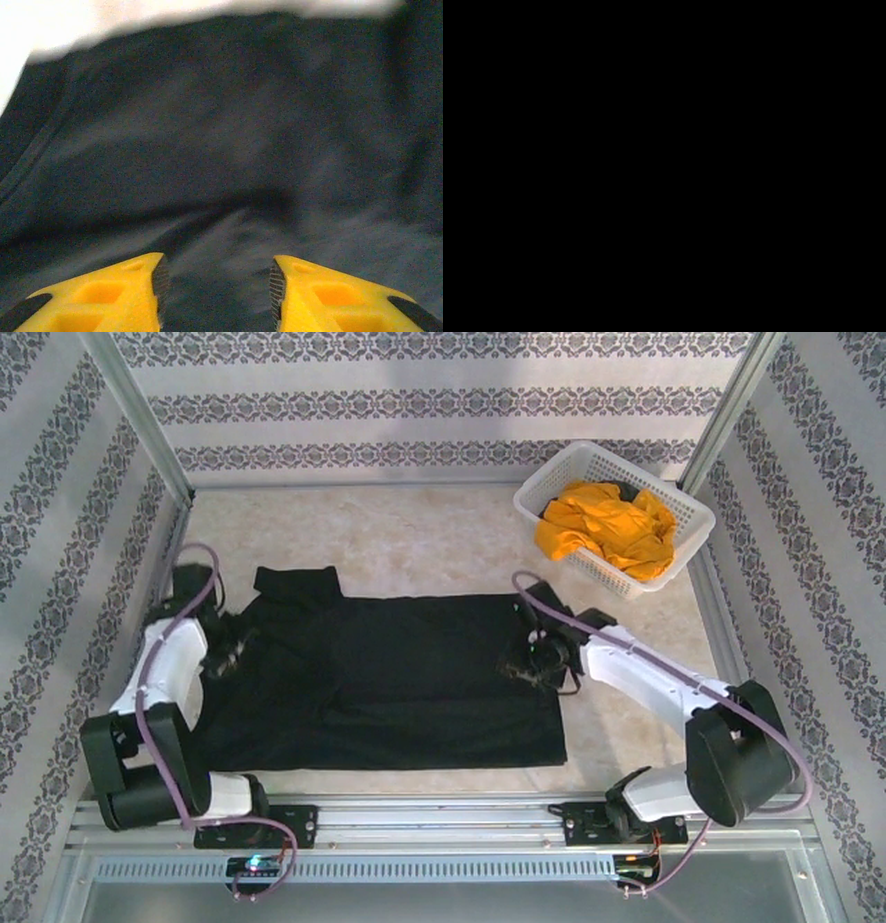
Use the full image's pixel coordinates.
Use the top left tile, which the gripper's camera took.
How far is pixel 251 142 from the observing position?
0.167 m

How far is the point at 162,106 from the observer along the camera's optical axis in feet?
0.489

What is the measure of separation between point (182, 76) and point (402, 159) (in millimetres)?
163

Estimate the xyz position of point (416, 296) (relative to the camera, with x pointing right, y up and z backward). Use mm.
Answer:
(179, -115, -241)

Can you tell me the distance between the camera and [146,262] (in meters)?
0.082

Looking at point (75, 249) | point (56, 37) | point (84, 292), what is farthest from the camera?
point (75, 249)

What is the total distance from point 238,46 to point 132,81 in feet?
0.202

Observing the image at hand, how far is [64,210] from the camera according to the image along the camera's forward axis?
0.487ft

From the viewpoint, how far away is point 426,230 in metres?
0.224

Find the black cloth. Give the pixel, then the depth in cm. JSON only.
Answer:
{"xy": [229, 138], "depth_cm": 16.4}

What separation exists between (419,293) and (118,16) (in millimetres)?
317

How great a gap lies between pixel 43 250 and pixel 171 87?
0.372ft

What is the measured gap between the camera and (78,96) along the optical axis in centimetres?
13.7

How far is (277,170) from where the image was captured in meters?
0.176

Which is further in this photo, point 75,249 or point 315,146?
point 315,146

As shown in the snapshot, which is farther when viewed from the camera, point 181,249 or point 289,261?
point 181,249

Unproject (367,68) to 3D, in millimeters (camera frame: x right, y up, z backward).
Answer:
(96, 64, -171)

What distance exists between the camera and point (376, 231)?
0.211 meters
